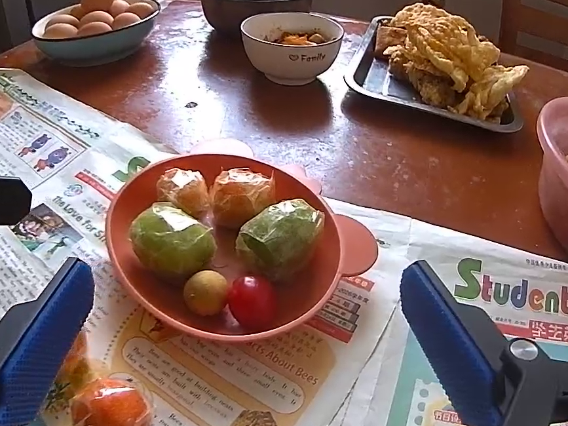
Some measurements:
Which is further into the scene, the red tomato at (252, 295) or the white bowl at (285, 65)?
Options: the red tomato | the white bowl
the white bowl
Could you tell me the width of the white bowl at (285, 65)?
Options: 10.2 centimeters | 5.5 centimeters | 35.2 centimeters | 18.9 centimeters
10.2 centimeters
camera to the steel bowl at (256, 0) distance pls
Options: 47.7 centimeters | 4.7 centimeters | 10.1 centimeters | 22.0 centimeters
47.7 centimeters
